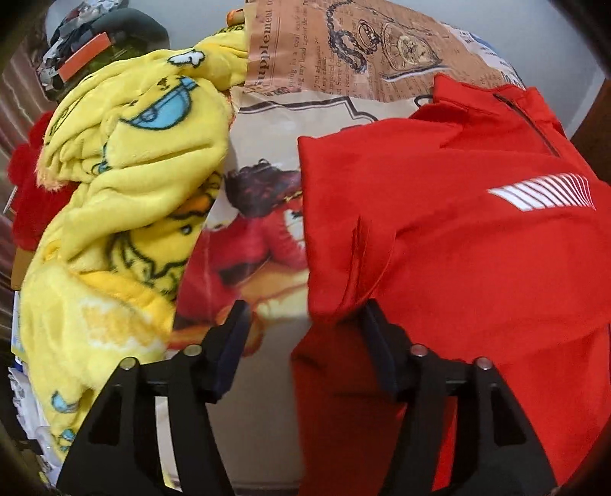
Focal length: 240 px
Estimate depth: the yellow blanket at x=126, y=183. Roughly is fine. Spell it out. eleven centimetres
i need the depth for the red garment at x=458, y=248
Roughly is fine. Spell it out. thirteen centimetres
From where the camera stands, is the spot at x=422, y=63 or the spot at x=103, y=235 closer? the spot at x=103, y=235
